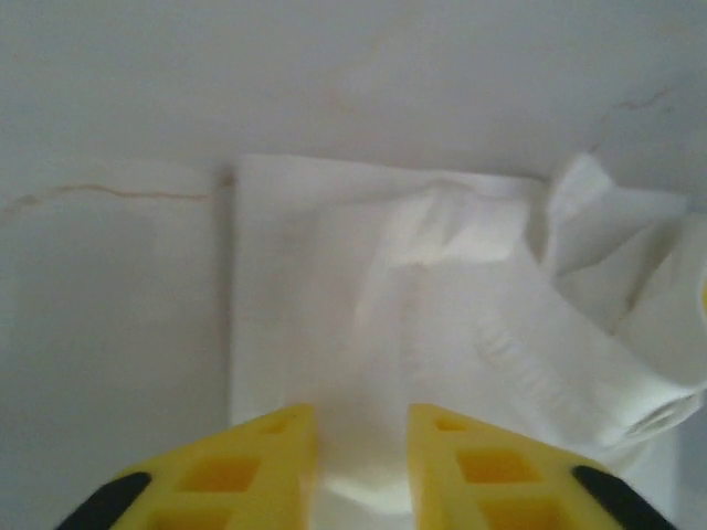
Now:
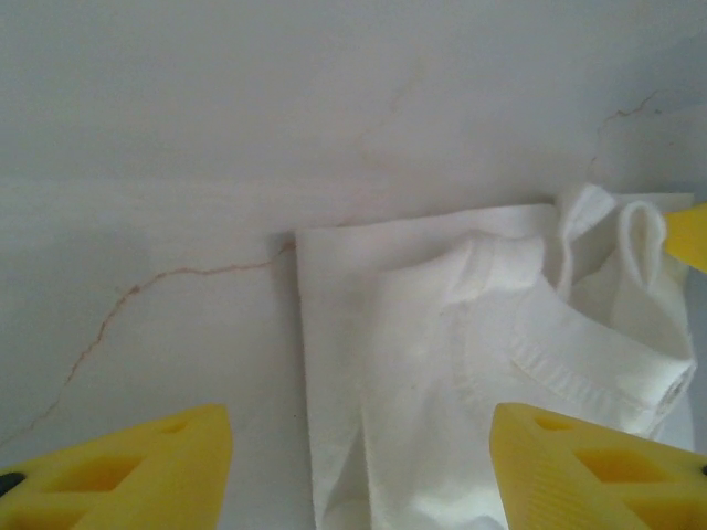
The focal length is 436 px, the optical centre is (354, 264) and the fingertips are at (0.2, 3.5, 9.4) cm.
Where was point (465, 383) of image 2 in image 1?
[413, 356]
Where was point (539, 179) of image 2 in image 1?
[532, 156]
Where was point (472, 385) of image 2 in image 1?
[421, 360]
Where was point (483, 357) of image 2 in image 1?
[439, 331]
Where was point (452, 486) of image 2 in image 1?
[378, 471]
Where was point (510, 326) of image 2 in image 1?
[478, 301]
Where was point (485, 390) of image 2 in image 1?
[436, 368]
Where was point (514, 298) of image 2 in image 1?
[486, 269]
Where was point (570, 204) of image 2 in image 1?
[561, 176]
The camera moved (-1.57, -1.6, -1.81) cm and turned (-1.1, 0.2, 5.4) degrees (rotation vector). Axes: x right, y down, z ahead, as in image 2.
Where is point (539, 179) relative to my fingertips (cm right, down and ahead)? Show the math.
Match in image 1: (532, 156)
Lens distortion: small
With the camera's turn undone = (532, 156) rotated by (1.1, -0.2, -5.4) degrees = (520, 131)
Parallax in y = 131 - 179 = -48 px
Pixels from centre = 131 - 264 = -133 px
Depth = (focal length * move down - pixels from centre * move ahead) / parallax = (436 * (-1.6) - (-133) * (-1.81)) / (-48) = (-697.6 - 240.73) / (-48) = -938.33 / (-48) = 19.5 cm
Right of the camera = (x - centre x) * depth / focal length = (539 - 354) * 19.5 / 436 = 8.3 cm
Down from the camera = (y - centre y) * depth / focal length = (179 - 264) * 19.5 / 436 = -3.8 cm
From the fingertips = (right, down, depth) - fingertips = (8.3, -3.8, 19.5) - (0.2, 3.5, 9.4) = (8.1, -7.3, 10.1) cm
Between the fingers? no
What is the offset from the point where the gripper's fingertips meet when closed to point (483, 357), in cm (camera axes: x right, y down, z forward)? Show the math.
Match in image 1: (439, 331)
Lens distortion: small
With the camera's turn undone = (439, 331) rotated by (1.1, -0.2, -5.4) degrees = (443, 314)
Parallax in y = 314 - 357 = -43 px
Pixels from centre = 314 - 264 = 50 px
Depth = (focal length * move down - pixels from centre * move ahead) / parallax = (436 * (-1.6) - 50 * (-1.81)) / (-43) = (-697.6 - (-90.5)) / (-43) = -607.1 / (-43) = 14.1 cm
Right of the camera = (x - centre x) * depth / focal length = (483 - 354) * 14.1 / 436 = 4.2 cm
Down from the camera = (y - centre y) * depth / focal length = (357 - 264) * 14.1 / 436 = 3.0 cm
From the fingertips = (right, down, depth) - fingertips = (4.2, 3.0, 14.1) - (0.2, 3.5, 9.4) = (4.0, -0.5, 4.7) cm
Between the fingers? no
